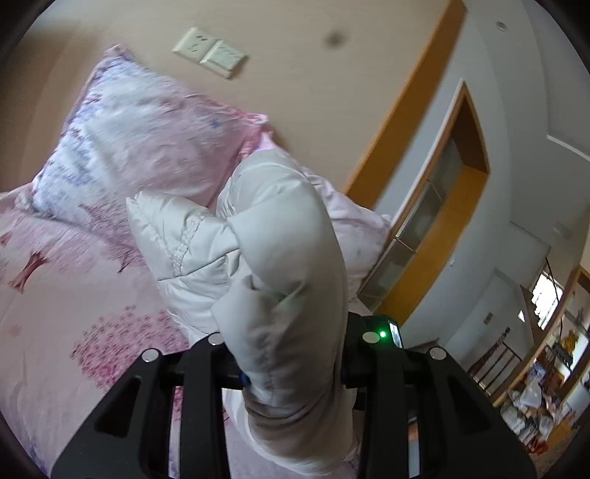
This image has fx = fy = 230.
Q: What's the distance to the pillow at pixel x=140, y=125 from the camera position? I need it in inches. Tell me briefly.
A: I'd estimate 13.5 inches.
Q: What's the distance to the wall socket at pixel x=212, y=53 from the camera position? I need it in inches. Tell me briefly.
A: I'd estimate 15.8 inches.
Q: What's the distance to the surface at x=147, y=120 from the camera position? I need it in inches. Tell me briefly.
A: I'd estimate 13.7 inches.
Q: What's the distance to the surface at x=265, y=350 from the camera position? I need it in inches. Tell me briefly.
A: I'd estimate 2.4 inches.
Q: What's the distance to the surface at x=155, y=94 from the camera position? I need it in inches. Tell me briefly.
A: I'd estimate 13.4 inches.
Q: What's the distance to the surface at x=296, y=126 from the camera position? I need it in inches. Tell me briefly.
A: I'd estimate 23.6 inches.
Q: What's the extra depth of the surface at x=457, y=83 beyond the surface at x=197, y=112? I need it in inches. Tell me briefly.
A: The surface at x=457, y=83 is farther by 13.9 inches.
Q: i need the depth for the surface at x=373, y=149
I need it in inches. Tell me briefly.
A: Roughly 29.0 inches from the viewpoint.
